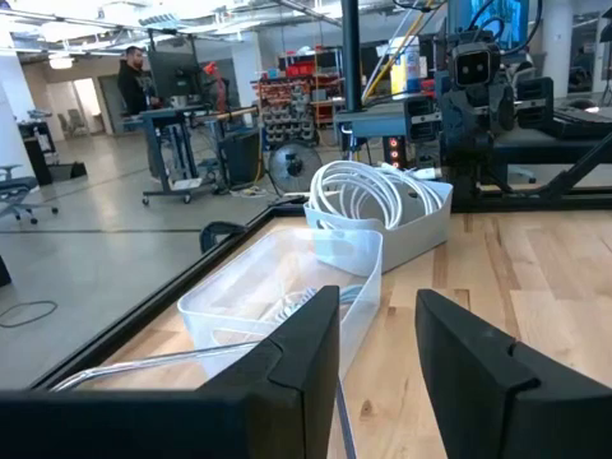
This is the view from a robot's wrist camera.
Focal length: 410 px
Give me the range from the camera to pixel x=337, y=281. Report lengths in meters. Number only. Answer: 0.435
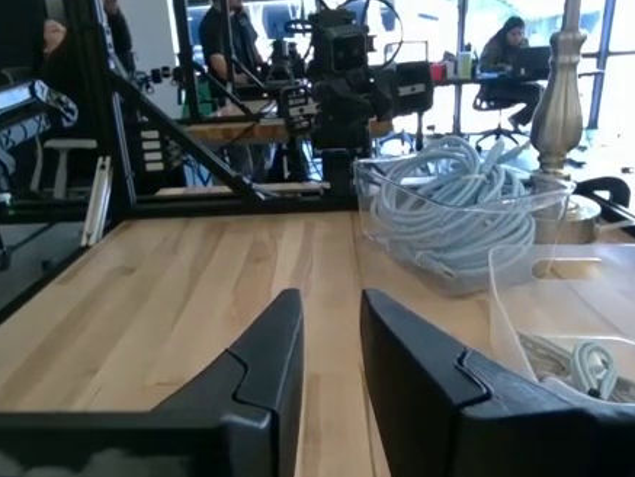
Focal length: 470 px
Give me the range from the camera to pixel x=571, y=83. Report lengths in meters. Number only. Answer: 0.575
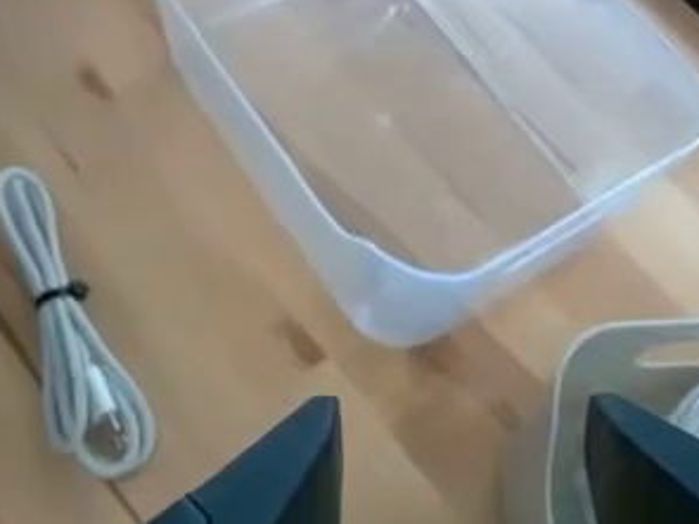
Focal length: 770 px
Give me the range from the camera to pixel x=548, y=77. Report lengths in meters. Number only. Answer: 0.367
